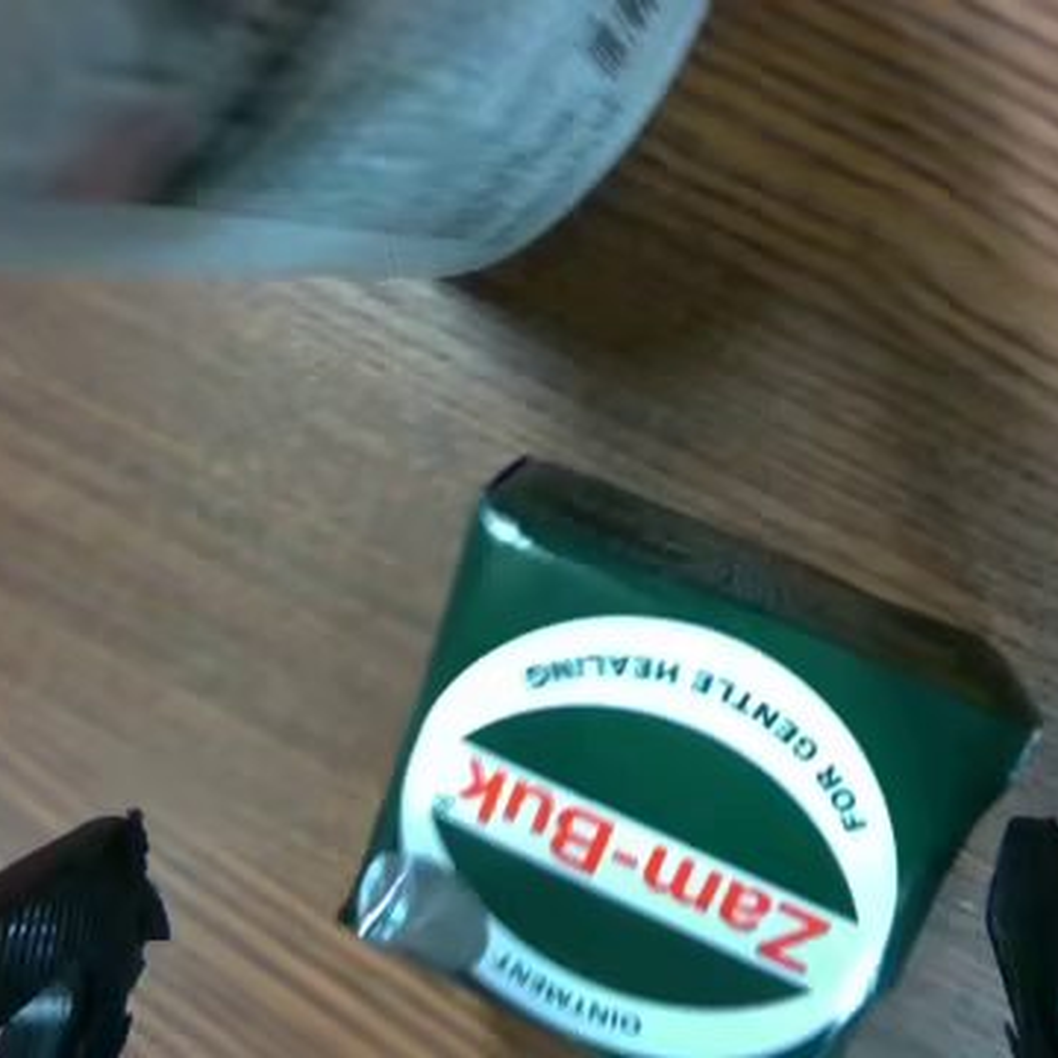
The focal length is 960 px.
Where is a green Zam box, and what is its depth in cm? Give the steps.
Position in the image: (721, 745)
Opposite edges: (422, 694), (931, 901)
Span in the image = sqrt((931 - 422)^2 + (901 - 694)^2) = 549 px
Physical span ≈ 6.0 cm
Distance from the camera = focal length * physical span / span in the image = 960 * 6.0 / 549 = 10.5 cm
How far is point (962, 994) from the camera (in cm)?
13.2
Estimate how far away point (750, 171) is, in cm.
11.3
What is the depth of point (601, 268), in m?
0.12
